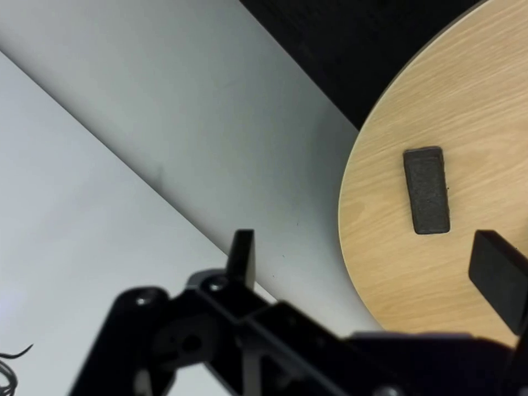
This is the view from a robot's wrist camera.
What's the z-distance of the dark block from the camera?

About 552mm.

How wide is the dark block where the fingers would close on it?

About 51mm.

Quick question, how long is the dark block?

About 128mm.

